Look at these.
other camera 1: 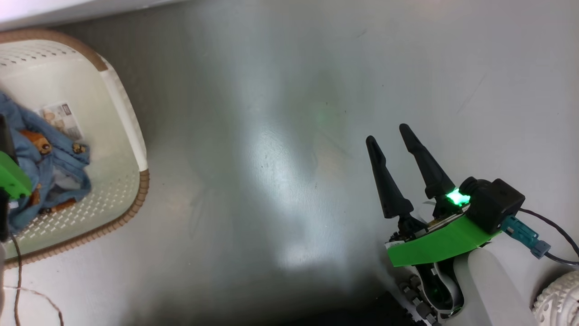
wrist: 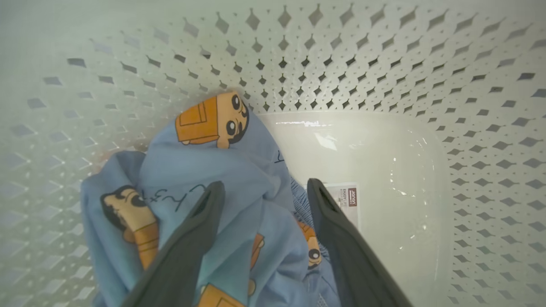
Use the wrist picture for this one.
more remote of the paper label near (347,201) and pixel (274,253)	the paper label near (347,201)
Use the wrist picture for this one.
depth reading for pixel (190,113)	125mm
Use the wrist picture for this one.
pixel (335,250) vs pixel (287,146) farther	pixel (287,146)
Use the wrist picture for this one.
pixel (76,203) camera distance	110mm
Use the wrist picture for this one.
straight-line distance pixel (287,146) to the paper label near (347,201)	67mm
